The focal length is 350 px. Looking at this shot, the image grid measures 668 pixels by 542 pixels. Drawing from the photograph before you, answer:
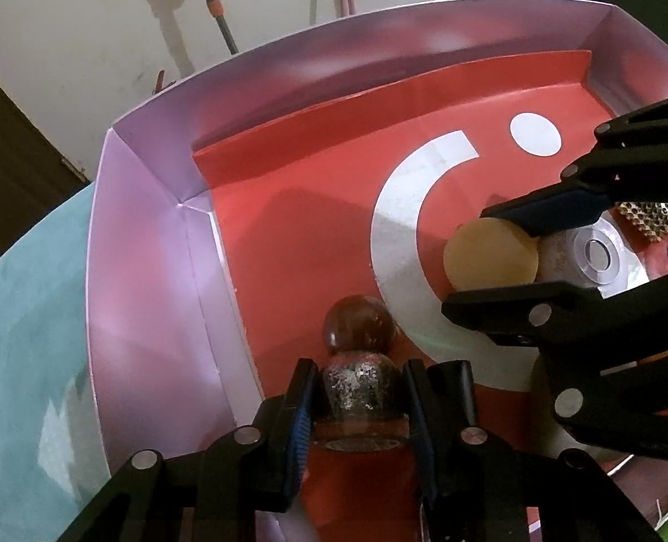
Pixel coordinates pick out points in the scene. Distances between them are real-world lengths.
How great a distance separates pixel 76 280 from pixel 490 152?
0.26m

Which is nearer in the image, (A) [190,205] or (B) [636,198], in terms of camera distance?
(B) [636,198]

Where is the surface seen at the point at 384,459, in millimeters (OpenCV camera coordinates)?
(18, 71, 115)

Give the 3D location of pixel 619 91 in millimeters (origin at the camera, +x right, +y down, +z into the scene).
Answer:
(203, -135, 160)

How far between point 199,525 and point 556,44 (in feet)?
0.90

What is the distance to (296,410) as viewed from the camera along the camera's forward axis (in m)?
0.09

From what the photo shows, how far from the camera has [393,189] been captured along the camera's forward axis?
15.9 centimetres

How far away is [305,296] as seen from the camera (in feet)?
0.48

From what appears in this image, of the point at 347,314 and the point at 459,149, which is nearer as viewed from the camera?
the point at 347,314

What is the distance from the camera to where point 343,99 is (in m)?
0.15

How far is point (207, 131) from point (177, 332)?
0.09m

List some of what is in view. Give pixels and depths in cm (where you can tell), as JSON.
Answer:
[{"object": "black nail polish bottle", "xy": [442, 541], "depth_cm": 8.1}, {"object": "teal tablecloth", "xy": [8, 373]}, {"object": "puck", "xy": [490, 261], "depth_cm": 12.0}, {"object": "purple-walled box", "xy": [148, 272], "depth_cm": 11.8}, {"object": "glittery nail polish bottle", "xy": [360, 389], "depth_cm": 9.9}]

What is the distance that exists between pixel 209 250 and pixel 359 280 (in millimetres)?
74

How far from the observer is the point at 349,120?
0.16m

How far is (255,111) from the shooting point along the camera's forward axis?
0.15m

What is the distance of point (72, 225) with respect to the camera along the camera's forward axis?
19.6 cm

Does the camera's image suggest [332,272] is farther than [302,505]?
Yes

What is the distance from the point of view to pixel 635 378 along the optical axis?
0.05m
